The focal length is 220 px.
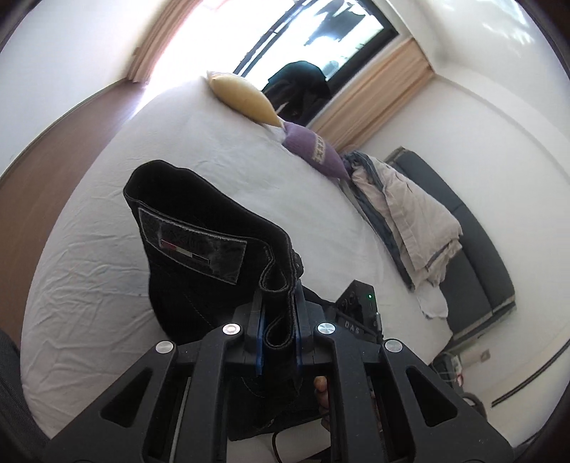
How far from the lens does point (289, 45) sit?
2.140 meters

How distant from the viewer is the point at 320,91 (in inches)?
80.23

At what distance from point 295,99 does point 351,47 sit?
1403 mm

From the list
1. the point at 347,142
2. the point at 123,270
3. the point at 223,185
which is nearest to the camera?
the point at 123,270

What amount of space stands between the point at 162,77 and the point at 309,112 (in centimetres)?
190.1

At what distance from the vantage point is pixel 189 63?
2.000 m

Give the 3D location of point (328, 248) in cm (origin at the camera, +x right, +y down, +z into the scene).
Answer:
(14.0, 4.8, 63.5)

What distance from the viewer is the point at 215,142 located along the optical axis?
1.848 ft

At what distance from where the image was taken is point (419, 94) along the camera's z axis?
7.755 feet

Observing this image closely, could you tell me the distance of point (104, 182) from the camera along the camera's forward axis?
0.834ft

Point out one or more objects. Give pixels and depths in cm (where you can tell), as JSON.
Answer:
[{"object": "pants", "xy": [200, 245]}, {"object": "bed", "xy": [106, 285], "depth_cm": 18.9}]

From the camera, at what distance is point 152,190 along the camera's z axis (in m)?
0.120

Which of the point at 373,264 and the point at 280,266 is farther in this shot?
the point at 373,264

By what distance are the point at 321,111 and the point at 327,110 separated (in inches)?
4.91

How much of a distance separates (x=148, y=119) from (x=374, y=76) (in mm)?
2749

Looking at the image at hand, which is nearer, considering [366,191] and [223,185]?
[223,185]

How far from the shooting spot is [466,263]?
149.0 centimetres

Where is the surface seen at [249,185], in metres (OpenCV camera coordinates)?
(-0.076, -0.119, 0.549)
